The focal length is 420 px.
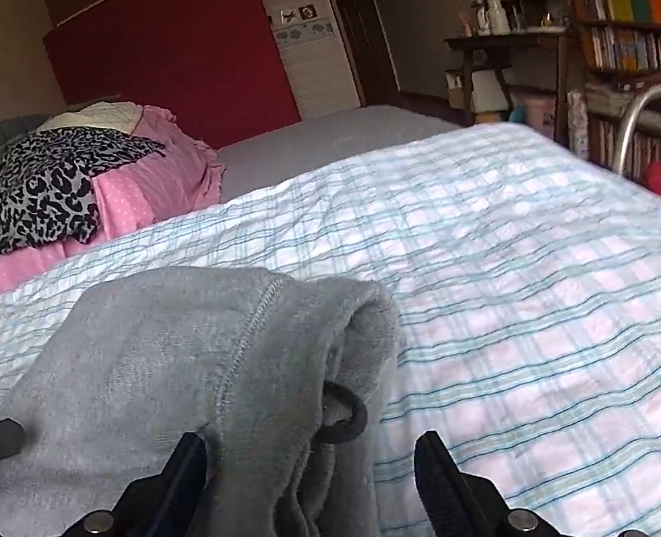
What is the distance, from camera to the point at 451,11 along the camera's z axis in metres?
3.10

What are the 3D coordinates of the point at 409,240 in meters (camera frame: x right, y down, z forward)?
(0.071, -0.027, 0.373)

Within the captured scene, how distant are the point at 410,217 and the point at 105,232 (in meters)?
0.80

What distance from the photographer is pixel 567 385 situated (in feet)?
0.61

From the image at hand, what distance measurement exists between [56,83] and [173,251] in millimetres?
3554

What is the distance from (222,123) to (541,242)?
10.679 feet

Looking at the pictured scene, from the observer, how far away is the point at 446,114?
365.2cm

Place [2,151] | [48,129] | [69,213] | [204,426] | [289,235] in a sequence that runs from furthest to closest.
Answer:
[2,151]
[48,129]
[69,213]
[289,235]
[204,426]

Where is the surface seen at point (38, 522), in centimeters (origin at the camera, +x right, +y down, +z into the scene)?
(-12.1, 10.0, 11.5)

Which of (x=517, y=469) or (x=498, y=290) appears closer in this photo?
(x=517, y=469)

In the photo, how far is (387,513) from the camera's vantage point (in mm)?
157

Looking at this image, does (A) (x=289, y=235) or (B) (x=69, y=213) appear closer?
(A) (x=289, y=235)

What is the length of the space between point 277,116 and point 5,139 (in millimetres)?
2082

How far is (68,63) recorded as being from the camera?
2744 millimetres

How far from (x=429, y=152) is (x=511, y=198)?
161 millimetres

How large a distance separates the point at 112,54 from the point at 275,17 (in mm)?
1425

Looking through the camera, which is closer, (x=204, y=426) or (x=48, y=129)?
(x=204, y=426)

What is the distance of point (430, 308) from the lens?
0.28 meters

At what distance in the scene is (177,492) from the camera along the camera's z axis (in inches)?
3.22

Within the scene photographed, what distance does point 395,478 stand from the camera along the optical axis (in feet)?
0.56

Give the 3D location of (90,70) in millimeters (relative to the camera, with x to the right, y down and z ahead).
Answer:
(-1964, -1783, 2817)

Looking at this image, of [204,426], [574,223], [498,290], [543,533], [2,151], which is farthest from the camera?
[2,151]

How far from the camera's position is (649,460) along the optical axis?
0.429 feet
